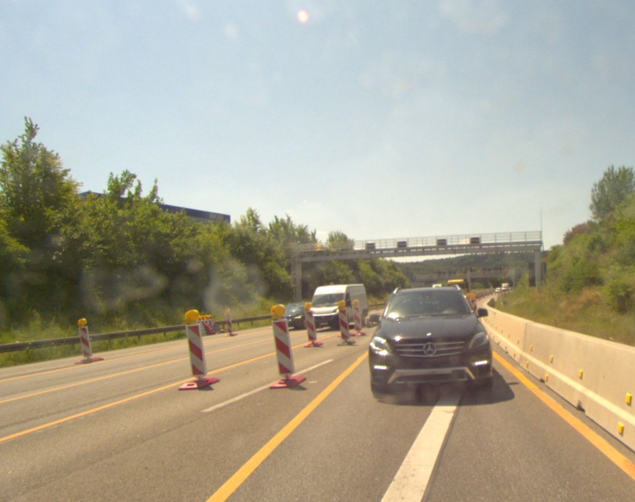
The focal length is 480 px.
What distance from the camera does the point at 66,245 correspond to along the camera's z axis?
1218 inches

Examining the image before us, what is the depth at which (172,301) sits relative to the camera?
38.3 meters

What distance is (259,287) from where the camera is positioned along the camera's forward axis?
54.1m

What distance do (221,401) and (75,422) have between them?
7.07 ft

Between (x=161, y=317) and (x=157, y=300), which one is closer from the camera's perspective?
(x=161, y=317)

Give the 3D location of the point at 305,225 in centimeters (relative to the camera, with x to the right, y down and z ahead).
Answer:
(-83, -336, 7123)

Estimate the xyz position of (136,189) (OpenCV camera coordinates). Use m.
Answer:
(-13.68, -4.57, 42.86)

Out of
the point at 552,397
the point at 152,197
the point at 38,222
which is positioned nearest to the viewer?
the point at 552,397

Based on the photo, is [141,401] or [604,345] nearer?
[141,401]

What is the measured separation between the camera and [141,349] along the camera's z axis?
23.6 meters

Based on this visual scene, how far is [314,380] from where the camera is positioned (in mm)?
9908

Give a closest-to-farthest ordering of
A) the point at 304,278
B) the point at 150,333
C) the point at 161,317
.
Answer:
the point at 150,333 < the point at 161,317 < the point at 304,278

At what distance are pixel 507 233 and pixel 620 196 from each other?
39.7 feet

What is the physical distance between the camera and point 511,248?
45610mm

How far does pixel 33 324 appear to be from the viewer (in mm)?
26607

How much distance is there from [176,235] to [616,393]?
43.6 metres

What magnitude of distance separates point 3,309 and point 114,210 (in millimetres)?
10011

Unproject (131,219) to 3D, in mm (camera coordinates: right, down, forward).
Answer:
(-11980, -1823, 36327)

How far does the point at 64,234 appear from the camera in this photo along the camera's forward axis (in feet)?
98.1

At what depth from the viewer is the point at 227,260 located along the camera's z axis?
4969 cm

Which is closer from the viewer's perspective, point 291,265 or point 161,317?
point 161,317

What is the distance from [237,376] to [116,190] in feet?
92.9

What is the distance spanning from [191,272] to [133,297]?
5363 millimetres
